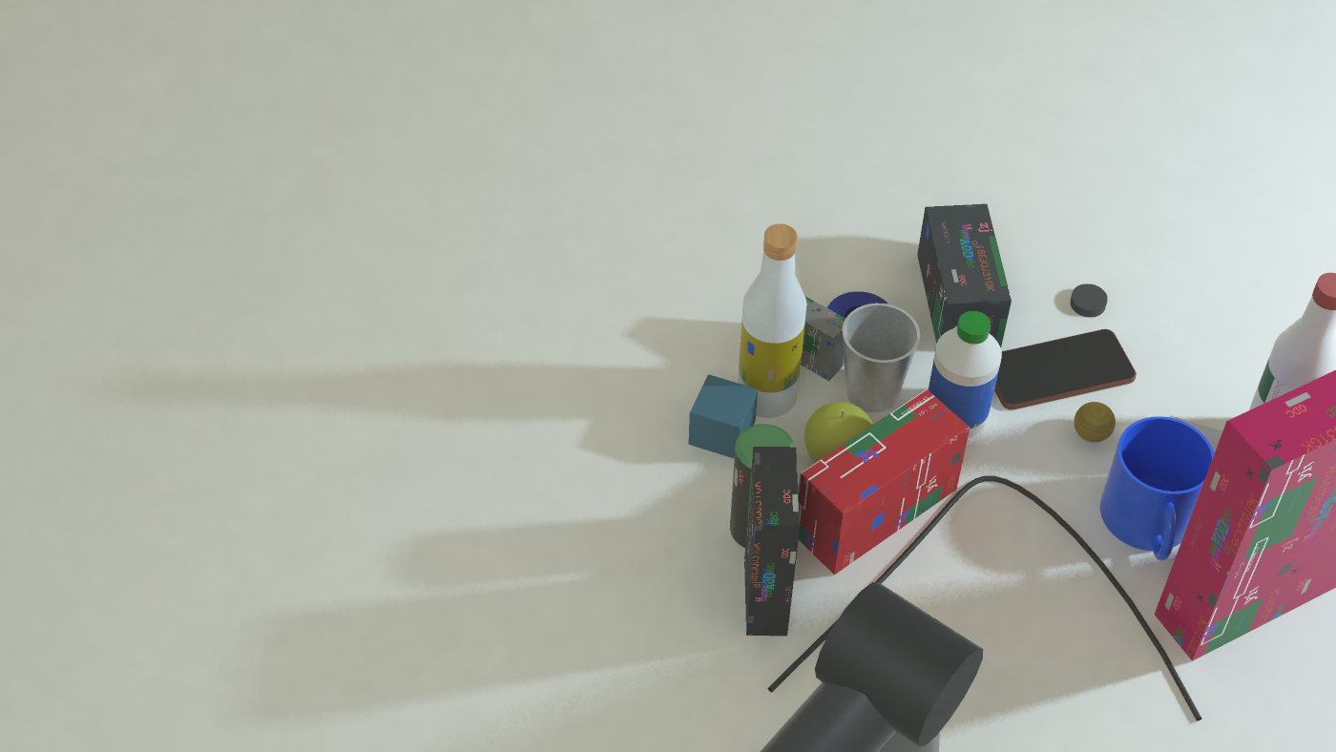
The vector from the bottle at pixel (773, 326) to the cap at pixel (1088, 300) has a length of 0.4 meters.
Judging by eye, the box at pixel (771, 540) is 1.7 meters from the camera.
The spot at pixel (151, 313) has a depth from the camera of 2.1 meters.
Given the spot at pixel (1256, 563) and the phone at pixel (1062, 369), the farther one from the lens is the phone at pixel (1062, 369).
